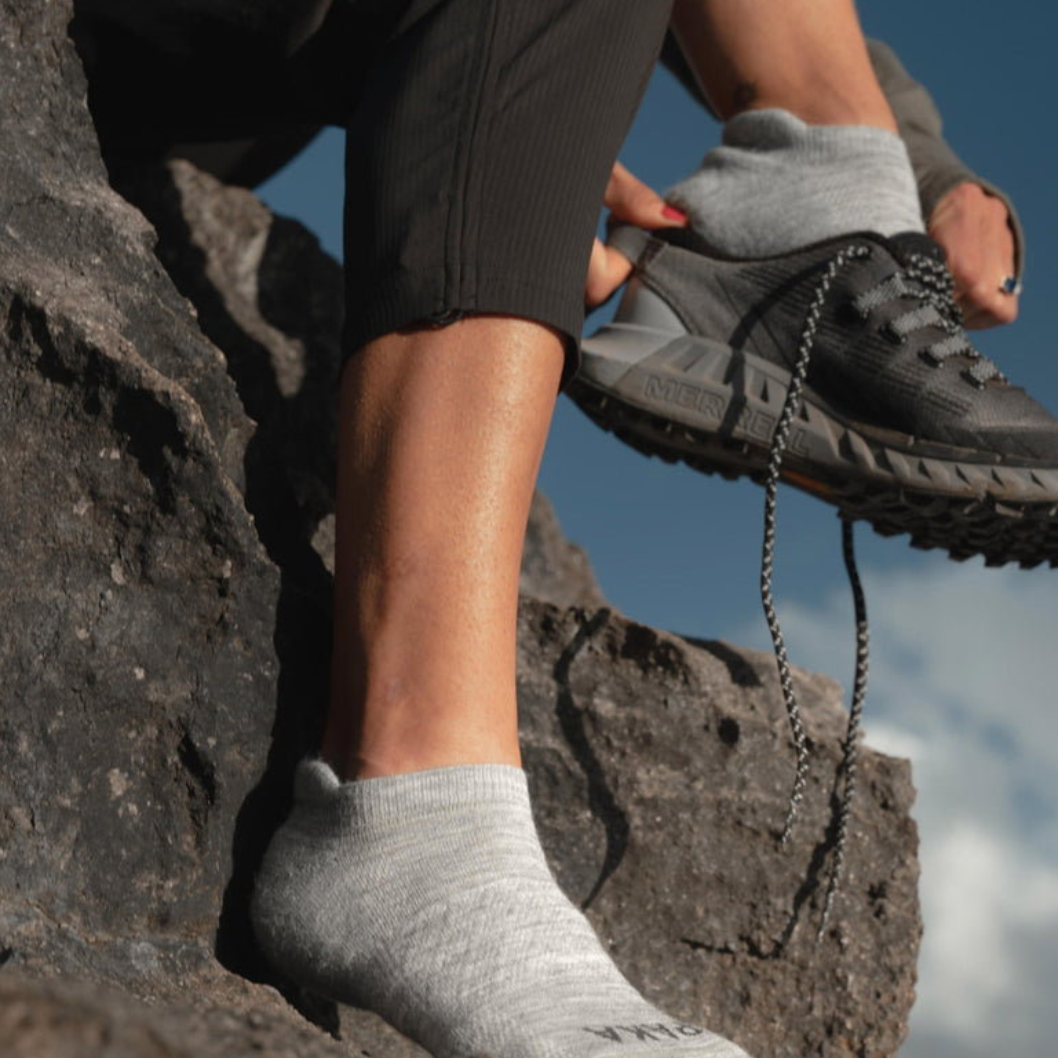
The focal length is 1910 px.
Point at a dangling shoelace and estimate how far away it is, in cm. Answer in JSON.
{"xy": [904, 324], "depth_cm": 90.4}
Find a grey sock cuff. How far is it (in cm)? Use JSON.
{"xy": [796, 186], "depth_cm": 95.0}
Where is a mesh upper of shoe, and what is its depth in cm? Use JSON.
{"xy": [875, 345], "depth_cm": 90.9}
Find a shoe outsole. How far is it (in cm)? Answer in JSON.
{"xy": [858, 462], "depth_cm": 89.3}
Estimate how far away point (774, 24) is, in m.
0.962
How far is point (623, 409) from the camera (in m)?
0.904
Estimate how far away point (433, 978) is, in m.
0.693
